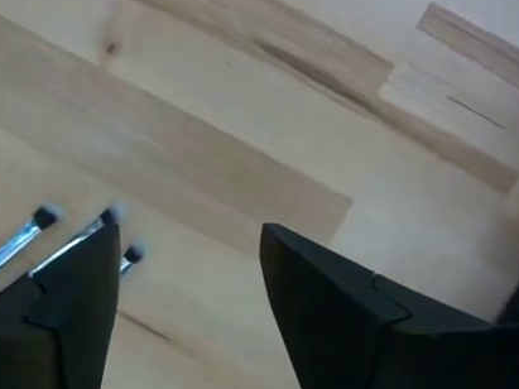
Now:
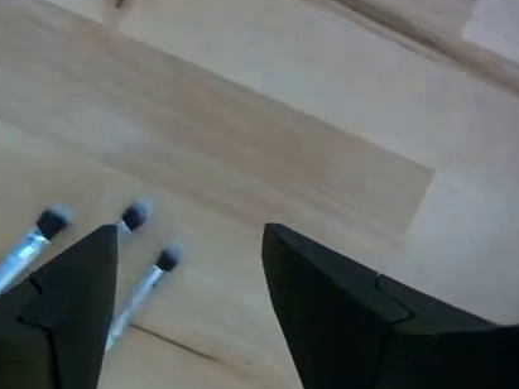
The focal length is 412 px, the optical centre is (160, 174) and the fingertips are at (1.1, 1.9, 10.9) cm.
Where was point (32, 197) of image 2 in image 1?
[30, 196]
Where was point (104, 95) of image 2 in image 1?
[93, 120]
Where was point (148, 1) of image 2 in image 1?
[134, 50]
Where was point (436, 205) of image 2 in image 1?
[353, 226]
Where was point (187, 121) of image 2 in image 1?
[157, 145]
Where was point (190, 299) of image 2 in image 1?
[153, 288]
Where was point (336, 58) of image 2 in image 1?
[279, 105]
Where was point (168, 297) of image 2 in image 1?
[134, 284]
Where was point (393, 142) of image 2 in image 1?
[321, 174]
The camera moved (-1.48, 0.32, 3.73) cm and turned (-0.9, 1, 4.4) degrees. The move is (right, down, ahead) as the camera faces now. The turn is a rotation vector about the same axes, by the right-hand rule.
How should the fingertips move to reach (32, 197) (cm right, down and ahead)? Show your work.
In image 1: (30, 196)
Lens distortion: small
Without the rotation = (30, 196) rotated by (0.9, -1, -4.4) degrees = (24, 200)
Disparity in x = 24 − 32 = -8 px, too small to triangulate
Estimated depth ≈ 14.6 cm
Right of the camera = (x − centre x) × depth ÷ focal length = (32 − 160) × 14.6 ÷ 412 = -4.5 cm
Down from the camera = (y − centre y) × depth ÷ focal length = (197 − 174) × 14.6 ÷ 412 = 0.8 cm
Offset = (right, down, depth) − fingertips = (-4.5, 0.8, 14.6) − (1.1, 1.9, 10.9) = (-5.6, -1.1, 3.7) cm
Between the fingers? no
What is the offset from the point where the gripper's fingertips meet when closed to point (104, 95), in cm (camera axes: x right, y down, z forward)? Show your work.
In image 1: (93, 120)
Lens distortion: small
Without the rotation = (93, 120) rotated by (0.9, -1, -4.4) degrees = (81, 119)
Disparity in y = 119 − 95 = 24 px
Pixels from centre = 119 − 174 = -55 px
Depth = (focal length × move down − pixels from centre × move ahead) ÷ disparity = (412 × 0.32 − (-55) × 3.73) ÷ 24 = (131.84 − (-205.15)) ÷ 24 = 336.99 ÷ 24 = 14.0 cm
Right of the camera = (x − centre x) × depth ÷ focal length = (104 − 160) × 14.0 ÷ 412 = -1.9 cm
Down from the camera = (y − centre y) × depth ÷ focal length = (95 − 174) × 14.0 ÷ 412 = -2.7 cm
Offset = (right, down, depth) − fingertips = (-1.9, -2.7, 14.0) − (1.1, 1.9, 10.9) = (-3.0, -4.6, 3.1) cm
Between the fingers? no
